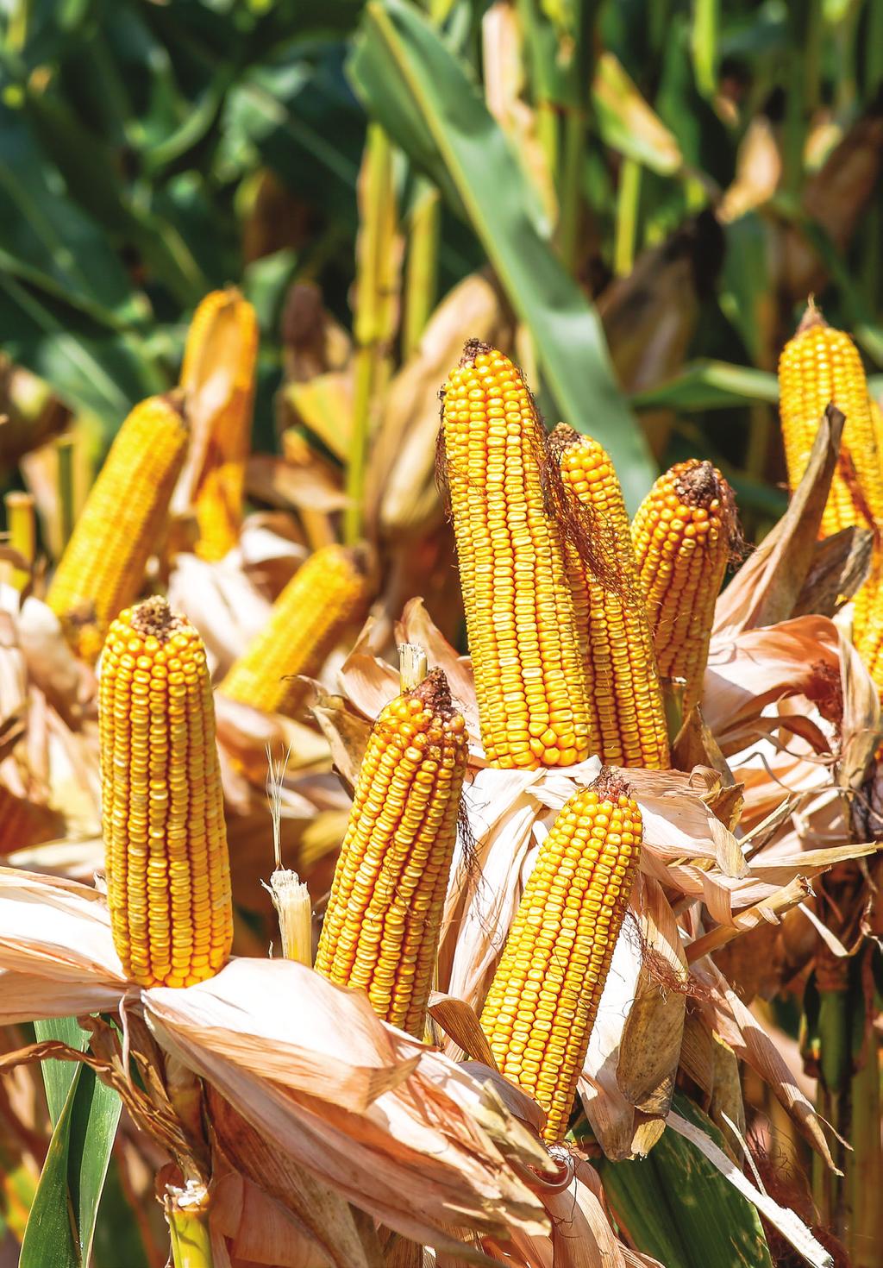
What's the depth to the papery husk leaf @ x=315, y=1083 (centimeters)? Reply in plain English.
Seen from the camera, the papery husk leaf @ x=315, y=1083 lies at a depth of 72.7 centimeters.

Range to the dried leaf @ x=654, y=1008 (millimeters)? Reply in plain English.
In camera coordinates, the dried leaf @ x=654, y=1008 has a depth of 817 millimeters.

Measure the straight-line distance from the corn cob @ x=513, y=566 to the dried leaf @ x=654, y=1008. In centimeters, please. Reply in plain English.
As the crow flies, the corn cob @ x=513, y=566 to the dried leaf @ x=654, y=1008 is 19.3 centimeters.

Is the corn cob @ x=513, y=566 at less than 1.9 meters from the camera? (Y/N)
Y

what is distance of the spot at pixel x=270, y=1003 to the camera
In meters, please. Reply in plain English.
The spot at pixel x=270, y=1003 lies at roughly 0.748 meters from the camera.

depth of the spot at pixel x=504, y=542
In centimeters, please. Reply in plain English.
The distance from the camera to the spot at pixel x=504, y=542 is 83.5 centimeters.

